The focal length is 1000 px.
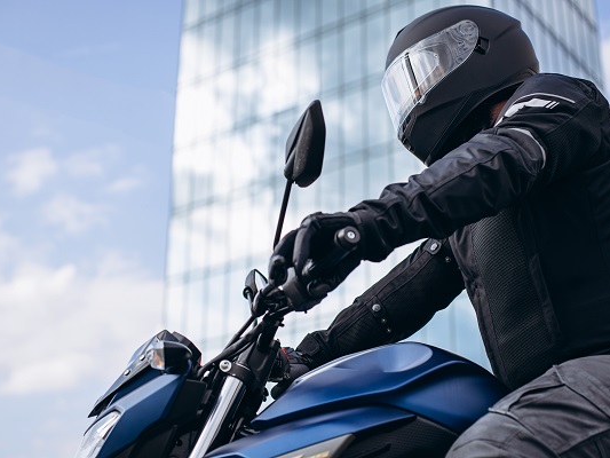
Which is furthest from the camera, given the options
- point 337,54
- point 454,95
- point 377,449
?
point 337,54

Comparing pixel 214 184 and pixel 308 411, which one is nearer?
pixel 308 411

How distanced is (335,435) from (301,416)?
145 millimetres

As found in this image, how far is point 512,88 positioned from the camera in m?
3.25

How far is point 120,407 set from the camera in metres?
2.59

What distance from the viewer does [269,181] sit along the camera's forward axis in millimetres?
29074

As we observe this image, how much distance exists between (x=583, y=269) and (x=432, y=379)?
0.50 meters

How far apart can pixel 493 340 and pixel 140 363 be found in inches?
39.0

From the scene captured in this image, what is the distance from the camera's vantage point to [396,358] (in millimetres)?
2567

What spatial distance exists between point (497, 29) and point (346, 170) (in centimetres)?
2435

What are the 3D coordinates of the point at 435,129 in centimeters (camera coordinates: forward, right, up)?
(327, 43, 32)

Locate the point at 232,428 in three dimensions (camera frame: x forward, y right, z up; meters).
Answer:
(2.65, -0.19, -0.53)

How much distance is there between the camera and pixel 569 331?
8.57 feet

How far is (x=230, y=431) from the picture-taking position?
264 cm

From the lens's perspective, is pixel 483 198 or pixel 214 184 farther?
pixel 214 184

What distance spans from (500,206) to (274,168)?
26.9 metres

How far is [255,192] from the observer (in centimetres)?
2948

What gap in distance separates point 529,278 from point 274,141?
27323mm

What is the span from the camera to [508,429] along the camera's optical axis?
2.25 m

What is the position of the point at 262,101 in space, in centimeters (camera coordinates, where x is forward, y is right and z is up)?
(3071, -130, 391)

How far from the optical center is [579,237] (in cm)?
266

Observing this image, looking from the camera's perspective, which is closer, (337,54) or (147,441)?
(147,441)

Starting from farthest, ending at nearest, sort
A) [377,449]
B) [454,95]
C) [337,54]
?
1. [337,54]
2. [454,95]
3. [377,449]
